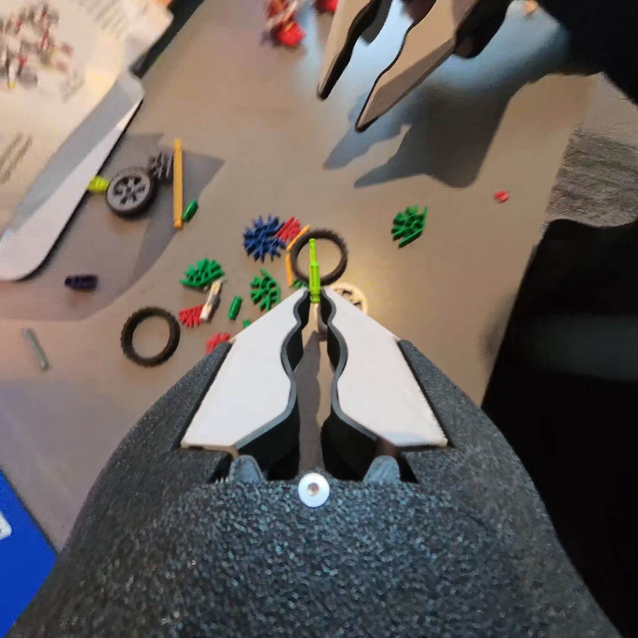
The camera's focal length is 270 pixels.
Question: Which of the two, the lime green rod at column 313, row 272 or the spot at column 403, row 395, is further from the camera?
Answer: the lime green rod at column 313, row 272

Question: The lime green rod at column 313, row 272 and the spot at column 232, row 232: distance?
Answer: about 109 millimeters

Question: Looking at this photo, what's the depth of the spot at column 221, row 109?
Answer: about 253 millimeters

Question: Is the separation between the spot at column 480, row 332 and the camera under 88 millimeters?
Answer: no

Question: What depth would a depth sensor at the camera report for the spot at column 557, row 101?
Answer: about 221 millimeters

